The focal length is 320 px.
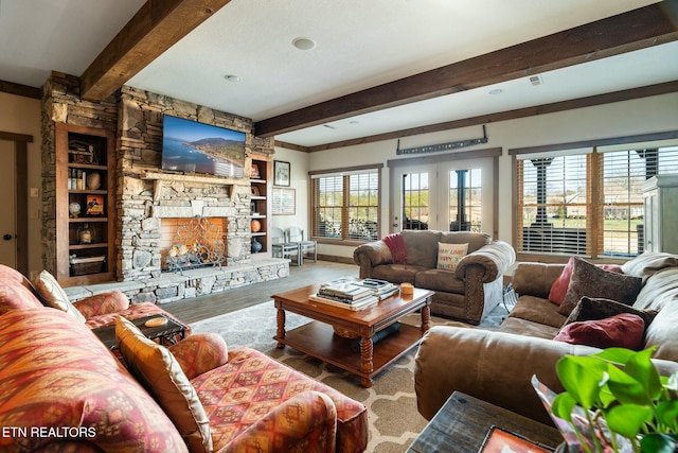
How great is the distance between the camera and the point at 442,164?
585 centimetres

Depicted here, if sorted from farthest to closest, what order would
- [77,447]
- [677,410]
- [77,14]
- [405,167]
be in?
[405,167]
[77,14]
[77,447]
[677,410]

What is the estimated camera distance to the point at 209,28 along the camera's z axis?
9.01 feet

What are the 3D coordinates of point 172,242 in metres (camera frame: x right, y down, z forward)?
(-2.49, 0.24, 4.78)

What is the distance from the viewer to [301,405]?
3.33 ft

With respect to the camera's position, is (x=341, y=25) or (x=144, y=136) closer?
(x=341, y=25)

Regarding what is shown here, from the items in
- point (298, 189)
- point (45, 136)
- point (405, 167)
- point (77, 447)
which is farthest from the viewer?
point (298, 189)

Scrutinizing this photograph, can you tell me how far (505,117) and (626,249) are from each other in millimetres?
2540

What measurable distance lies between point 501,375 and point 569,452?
540mm

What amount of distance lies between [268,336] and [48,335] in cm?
232

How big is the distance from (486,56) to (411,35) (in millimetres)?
888

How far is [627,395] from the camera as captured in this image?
44cm

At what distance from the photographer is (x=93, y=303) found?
7.57ft

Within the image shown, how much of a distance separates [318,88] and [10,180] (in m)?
4.12

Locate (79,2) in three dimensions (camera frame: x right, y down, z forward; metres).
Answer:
(-1.97, -1.70, 2.43)

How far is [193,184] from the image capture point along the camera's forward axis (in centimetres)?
479

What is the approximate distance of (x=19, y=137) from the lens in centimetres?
404

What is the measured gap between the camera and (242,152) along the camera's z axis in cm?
519

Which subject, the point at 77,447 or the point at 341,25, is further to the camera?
the point at 341,25

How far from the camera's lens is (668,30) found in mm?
2389

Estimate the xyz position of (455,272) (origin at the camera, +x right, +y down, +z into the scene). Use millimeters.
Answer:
(1301, 511, 3584)

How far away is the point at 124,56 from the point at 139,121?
1.61 m

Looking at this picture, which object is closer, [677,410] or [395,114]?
[677,410]
